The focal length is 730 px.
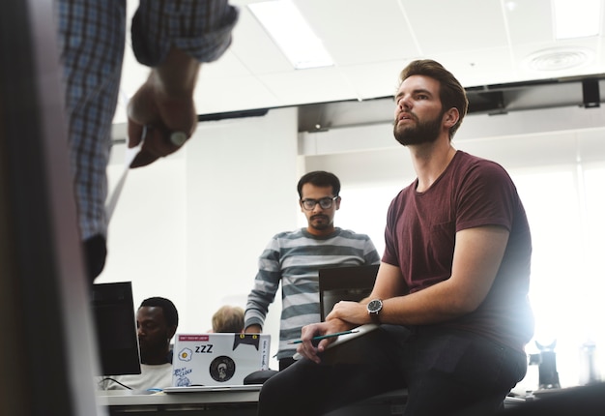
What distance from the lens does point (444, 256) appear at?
1.39 metres

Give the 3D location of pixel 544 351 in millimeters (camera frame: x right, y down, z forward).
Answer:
(1640, 972, 4961)

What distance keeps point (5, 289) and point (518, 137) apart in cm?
688

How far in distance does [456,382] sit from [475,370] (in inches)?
1.6

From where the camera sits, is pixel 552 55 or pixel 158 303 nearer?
pixel 158 303

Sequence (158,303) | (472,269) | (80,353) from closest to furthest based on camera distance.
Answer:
1. (80,353)
2. (472,269)
3. (158,303)

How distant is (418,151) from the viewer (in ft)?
5.02

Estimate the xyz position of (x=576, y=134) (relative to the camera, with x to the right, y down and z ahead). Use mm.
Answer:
(2470, -658, 6602)

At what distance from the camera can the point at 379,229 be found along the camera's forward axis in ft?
22.4

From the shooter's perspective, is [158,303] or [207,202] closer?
[158,303]

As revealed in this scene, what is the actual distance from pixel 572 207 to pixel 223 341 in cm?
501

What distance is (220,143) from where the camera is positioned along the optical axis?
22.9 feet

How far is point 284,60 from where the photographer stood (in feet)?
18.3

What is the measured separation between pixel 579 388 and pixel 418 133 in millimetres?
1235

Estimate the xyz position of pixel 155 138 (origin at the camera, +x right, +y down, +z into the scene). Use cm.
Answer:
(-12, -6, 60)

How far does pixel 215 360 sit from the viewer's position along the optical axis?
2.25 m

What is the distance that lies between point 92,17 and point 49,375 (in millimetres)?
351

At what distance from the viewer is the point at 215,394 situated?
2006 mm

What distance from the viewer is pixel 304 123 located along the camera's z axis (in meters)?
7.12

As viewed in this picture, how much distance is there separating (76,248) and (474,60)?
5671 millimetres

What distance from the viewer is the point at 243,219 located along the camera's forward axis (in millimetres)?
6828

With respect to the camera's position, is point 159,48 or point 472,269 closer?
point 159,48

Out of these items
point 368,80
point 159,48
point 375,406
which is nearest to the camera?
point 159,48
